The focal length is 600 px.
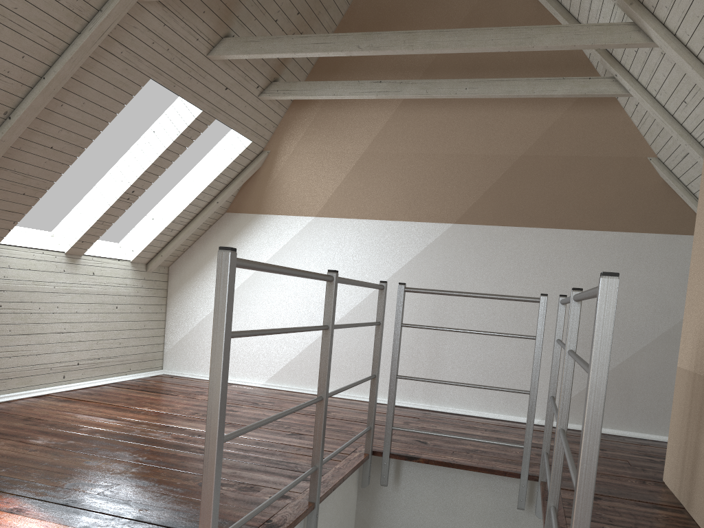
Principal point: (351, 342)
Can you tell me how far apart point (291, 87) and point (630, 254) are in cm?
234

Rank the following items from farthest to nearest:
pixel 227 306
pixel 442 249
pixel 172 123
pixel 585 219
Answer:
pixel 442 249 > pixel 585 219 > pixel 172 123 > pixel 227 306

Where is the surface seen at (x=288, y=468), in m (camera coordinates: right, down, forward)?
(-0.27, 0.53, 2.54)

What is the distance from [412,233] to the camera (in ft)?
13.8

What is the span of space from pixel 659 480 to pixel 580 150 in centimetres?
195

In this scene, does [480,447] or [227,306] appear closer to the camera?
[227,306]

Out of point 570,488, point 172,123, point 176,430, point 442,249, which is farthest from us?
point 442,249

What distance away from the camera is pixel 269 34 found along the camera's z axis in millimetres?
3198

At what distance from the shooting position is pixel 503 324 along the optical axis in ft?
13.4

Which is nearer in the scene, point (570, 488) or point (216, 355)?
point (216, 355)

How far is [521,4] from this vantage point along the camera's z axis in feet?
10.5

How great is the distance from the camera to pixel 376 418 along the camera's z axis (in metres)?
3.76

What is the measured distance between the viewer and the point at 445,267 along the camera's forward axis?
13.7ft

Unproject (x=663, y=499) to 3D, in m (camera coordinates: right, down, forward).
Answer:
(1.31, 0.66, 2.55)

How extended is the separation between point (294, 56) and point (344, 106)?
3.04 ft

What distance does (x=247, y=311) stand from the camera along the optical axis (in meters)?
4.59

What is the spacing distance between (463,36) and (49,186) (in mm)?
2159

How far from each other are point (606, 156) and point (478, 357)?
1.47 m

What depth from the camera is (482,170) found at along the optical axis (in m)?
3.84

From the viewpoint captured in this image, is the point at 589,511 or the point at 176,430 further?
the point at 176,430

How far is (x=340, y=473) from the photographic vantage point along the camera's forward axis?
8.30 feet

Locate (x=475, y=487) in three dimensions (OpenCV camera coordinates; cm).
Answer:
(65, 76, 316)

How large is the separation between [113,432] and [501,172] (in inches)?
107
